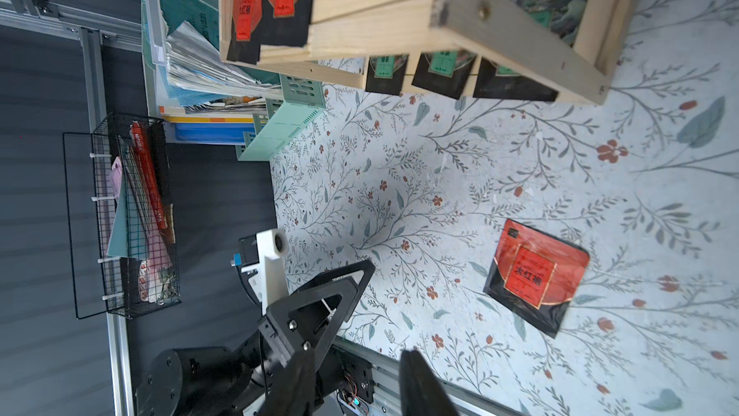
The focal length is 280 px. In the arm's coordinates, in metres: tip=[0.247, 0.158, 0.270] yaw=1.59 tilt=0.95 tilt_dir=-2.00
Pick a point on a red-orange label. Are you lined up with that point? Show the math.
Red-orange label: at (530, 269)
Spot straight below the gripper: (583, 245)
Offset right in the image ≈ -0.040 m
Offset up in the image ≈ -0.030 m
Image right, in the arm's axes = (cos(yaw), sin(yaw)) = (cos(1.59), sin(1.59)) = (-0.019, 1.000)
Image up, in the arm's axes = (-sin(yaw), cos(yaw)) = (-1.000, -0.019)
Move = offset right × image right + offset up × image up = -0.040 × (-0.019, 1.000) + (-0.030) × (-1.000, -0.019) = (0.031, -0.039) m
Goal = tip + move = (0.247, 0.158) + (0.031, -0.039) = (0.278, 0.119) m
Length of the move = √(0.031² + (-0.039)²) = 0.050 m
Lined up (within 0.02 m)? 0.050 ≥ 0.02, so no
